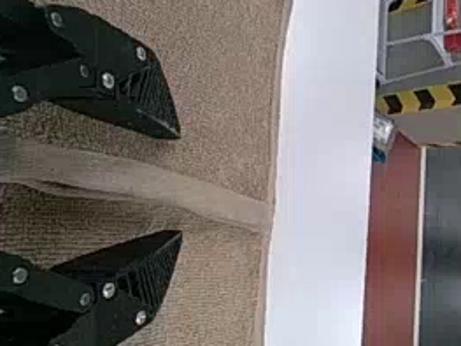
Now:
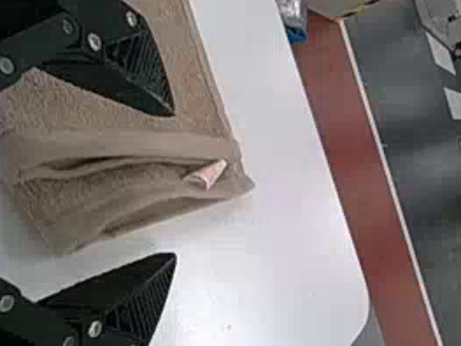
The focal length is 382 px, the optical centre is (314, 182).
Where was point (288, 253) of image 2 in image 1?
out of view
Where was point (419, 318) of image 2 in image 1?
out of view
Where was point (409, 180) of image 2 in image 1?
[436, 320]
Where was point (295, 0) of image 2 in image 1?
[387, 125]
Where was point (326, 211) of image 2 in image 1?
out of view
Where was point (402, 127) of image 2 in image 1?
[448, 262]
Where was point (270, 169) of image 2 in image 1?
out of view
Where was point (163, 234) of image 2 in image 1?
out of view
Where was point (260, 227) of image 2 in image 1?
out of view
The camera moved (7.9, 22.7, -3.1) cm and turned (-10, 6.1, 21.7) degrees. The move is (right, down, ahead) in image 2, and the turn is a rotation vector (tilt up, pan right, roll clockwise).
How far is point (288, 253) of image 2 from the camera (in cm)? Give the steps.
Match in image 1: out of view, so can't triangulate
Depth by eye ≈ 35.4 cm
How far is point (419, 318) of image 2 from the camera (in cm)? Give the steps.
Match in image 1: out of view, so can't triangulate
Depth by eye ≈ 293.0 cm
